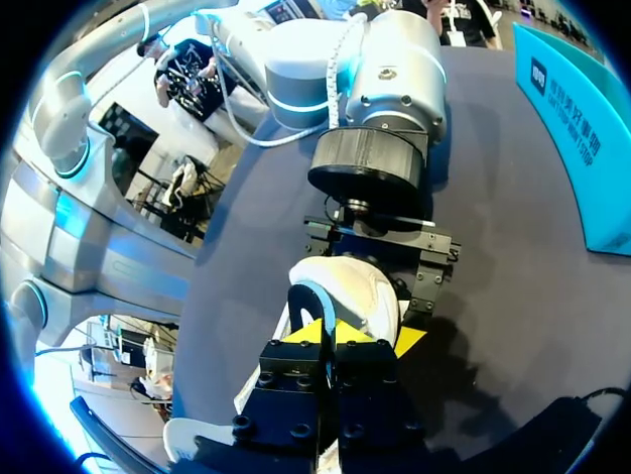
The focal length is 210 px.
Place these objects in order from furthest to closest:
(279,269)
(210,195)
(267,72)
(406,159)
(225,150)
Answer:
1. (225,150)
2. (210,195)
3. (279,269)
4. (267,72)
5. (406,159)

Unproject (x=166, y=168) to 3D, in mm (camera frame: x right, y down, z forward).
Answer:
(-1957, -891, 2174)

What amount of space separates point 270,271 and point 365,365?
227 millimetres

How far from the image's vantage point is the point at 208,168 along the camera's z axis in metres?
1.831

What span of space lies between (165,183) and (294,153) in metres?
2.429

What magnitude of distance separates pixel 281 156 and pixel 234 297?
0.874 ft

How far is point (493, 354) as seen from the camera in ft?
0.386

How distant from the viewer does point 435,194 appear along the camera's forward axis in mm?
209

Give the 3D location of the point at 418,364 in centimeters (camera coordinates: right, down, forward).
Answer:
(9.3, 11.8, 15.3)

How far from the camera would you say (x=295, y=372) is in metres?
0.074

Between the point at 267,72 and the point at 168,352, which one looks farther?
the point at 168,352

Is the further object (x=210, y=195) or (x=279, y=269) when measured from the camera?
(x=210, y=195)

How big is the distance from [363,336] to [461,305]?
5.06 inches

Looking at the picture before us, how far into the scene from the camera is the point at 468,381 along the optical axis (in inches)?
4.72

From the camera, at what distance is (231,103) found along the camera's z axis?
1.197 meters

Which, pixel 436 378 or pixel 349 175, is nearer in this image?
pixel 349 175

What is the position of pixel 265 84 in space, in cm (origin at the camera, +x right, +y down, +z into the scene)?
(-7.9, -22.8, 25.2)

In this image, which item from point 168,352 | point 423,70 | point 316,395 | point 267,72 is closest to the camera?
point 316,395

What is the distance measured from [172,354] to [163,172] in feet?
7.061

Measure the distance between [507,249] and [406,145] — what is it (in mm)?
162

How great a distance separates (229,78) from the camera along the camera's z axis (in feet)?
3.617

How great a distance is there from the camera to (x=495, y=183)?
0.567ft

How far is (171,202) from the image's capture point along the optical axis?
1.704 meters
